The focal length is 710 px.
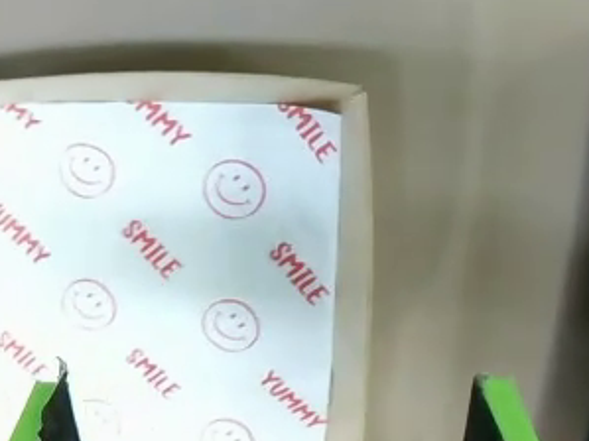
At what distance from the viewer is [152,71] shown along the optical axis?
194 millimetres

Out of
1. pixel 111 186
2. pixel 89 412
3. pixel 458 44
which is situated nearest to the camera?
pixel 458 44

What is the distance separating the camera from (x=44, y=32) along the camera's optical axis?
0.19m

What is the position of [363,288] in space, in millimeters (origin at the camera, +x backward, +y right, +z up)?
(-198, 19, -19)

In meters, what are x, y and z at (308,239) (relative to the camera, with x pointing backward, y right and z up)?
(-0.205, 0.004, -0.005)

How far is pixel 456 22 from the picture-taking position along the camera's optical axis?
0.18 metres

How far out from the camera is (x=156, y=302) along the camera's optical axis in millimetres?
217

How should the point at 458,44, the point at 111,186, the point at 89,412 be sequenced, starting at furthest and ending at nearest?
the point at 89,412 → the point at 111,186 → the point at 458,44

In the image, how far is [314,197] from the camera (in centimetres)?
20.1

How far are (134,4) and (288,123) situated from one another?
0.05m

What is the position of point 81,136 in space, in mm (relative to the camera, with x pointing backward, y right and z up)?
(-200, -62, 24)

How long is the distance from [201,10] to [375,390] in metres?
0.13

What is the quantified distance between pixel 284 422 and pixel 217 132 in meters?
0.10

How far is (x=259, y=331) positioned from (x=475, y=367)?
0.224ft

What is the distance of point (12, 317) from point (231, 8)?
122mm

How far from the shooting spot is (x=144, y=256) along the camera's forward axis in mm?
212

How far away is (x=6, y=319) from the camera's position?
22.2 cm

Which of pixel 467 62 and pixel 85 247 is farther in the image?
pixel 85 247

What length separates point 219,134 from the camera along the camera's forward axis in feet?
0.65

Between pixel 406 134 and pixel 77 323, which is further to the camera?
pixel 77 323

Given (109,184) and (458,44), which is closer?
(458,44)

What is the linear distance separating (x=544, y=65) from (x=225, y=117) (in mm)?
89

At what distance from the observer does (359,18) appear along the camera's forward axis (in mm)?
185
